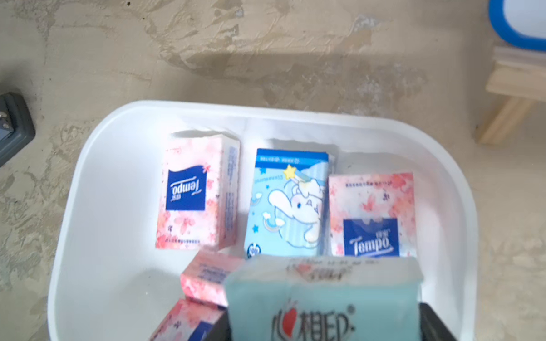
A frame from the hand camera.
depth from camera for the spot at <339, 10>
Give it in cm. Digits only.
23.3

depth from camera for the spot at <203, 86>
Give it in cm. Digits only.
27.9

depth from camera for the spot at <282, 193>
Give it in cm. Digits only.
20.8

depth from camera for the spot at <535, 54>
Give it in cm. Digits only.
10.7

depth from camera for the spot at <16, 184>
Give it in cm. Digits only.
35.9

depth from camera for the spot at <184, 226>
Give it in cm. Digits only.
23.4

